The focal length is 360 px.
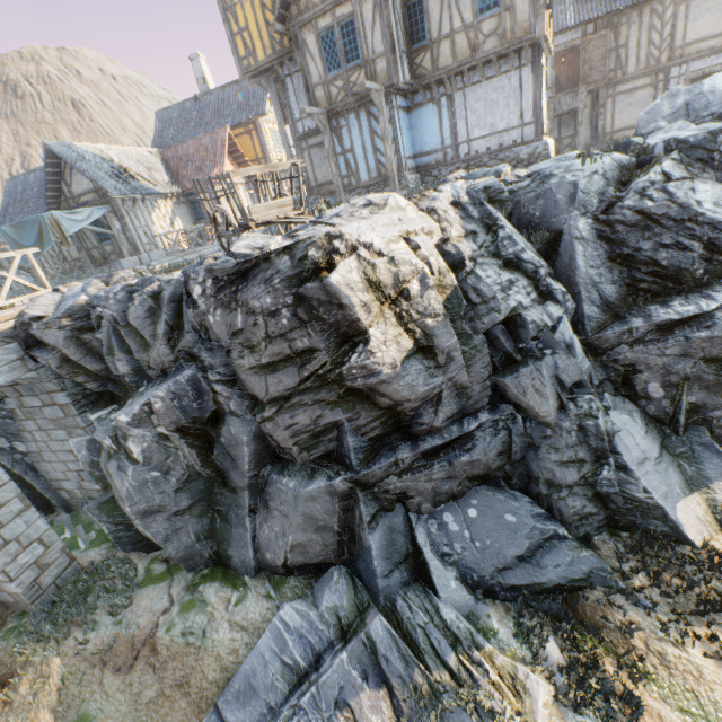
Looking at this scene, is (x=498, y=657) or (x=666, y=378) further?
(x=666, y=378)

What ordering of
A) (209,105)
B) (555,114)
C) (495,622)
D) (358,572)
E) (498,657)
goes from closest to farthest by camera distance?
(498,657) → (495,622) → (358,572) → (555,114) → (209,105)

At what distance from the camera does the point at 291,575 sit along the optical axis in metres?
8.30

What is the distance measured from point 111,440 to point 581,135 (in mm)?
24485

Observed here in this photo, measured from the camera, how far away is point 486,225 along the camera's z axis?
8062mm

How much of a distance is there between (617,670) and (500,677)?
6.22 feet

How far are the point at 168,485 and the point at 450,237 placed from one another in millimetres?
8032

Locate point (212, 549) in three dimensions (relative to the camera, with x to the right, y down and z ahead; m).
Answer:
(-3.52, 4.49, 8.57)

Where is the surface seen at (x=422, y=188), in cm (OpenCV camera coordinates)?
(177, -495, 1038)

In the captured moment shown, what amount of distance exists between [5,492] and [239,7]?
2017 centimetres

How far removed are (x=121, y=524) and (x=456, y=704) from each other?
8615 mm

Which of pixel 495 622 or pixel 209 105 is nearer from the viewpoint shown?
pixel 495 622

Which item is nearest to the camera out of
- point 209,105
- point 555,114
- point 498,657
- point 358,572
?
point 498,657

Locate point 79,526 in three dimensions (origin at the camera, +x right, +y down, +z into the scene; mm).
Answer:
(-8528, 5007, 10938)

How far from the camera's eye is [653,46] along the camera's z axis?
17.9m

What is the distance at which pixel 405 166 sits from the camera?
589 inches

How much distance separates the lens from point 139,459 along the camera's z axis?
7.68 meters

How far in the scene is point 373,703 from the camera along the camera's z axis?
6070mm

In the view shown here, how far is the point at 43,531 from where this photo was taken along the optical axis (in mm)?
8430

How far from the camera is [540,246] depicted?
29.1 ft

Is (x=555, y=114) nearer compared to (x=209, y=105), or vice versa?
(x=555, y=114)

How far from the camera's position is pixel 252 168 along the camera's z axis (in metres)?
7.13

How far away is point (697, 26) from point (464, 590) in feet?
87.0
